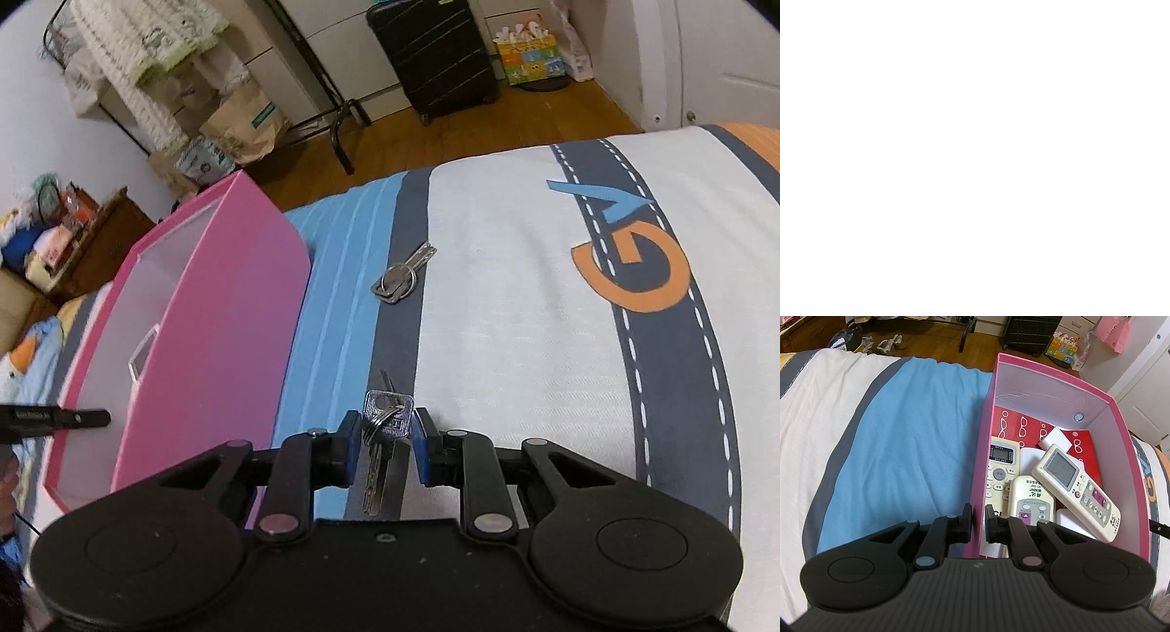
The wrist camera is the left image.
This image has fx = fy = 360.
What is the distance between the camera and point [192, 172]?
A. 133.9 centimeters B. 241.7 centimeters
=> A
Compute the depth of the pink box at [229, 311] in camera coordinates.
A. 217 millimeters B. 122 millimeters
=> A
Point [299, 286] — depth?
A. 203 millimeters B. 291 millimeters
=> B
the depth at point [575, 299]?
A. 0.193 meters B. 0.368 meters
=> A
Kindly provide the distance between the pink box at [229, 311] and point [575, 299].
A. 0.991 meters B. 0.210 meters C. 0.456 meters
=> B
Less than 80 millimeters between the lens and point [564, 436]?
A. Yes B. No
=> B
